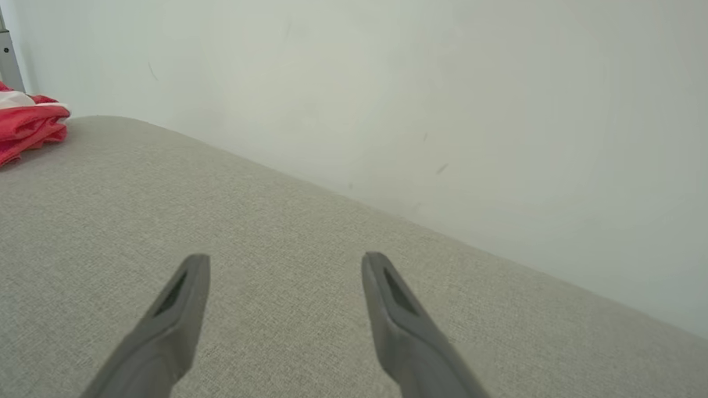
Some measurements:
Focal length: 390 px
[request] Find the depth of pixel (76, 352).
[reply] 6.8 inches
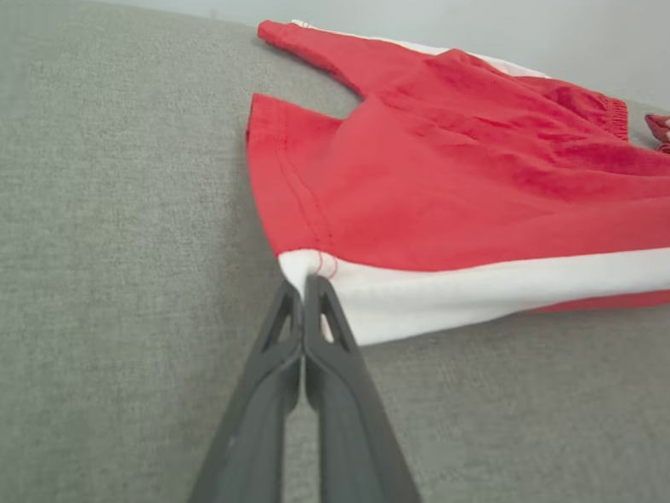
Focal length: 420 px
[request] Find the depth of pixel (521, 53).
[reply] 24.5 inches
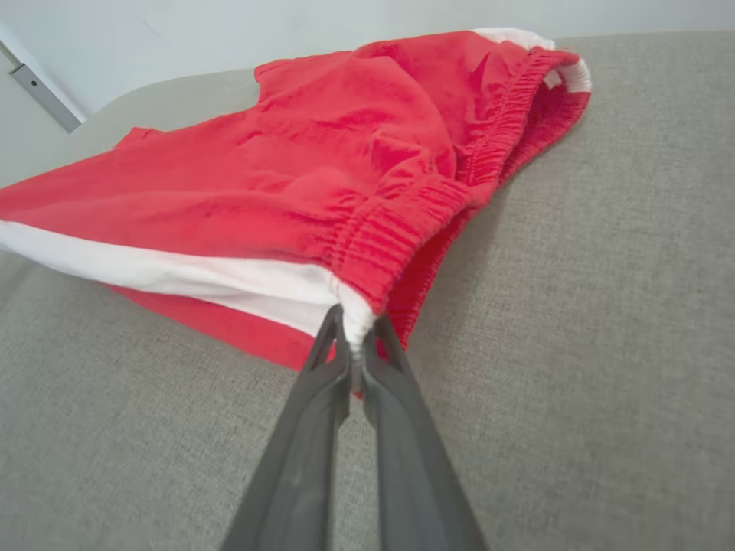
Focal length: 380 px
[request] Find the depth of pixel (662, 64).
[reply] 7.8 inches
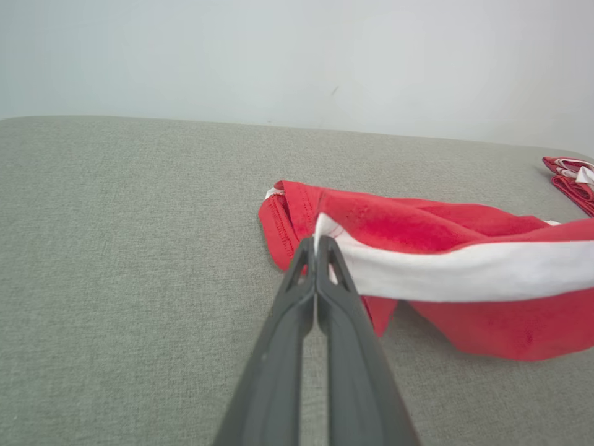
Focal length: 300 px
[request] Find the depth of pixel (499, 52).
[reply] 21.4 inches
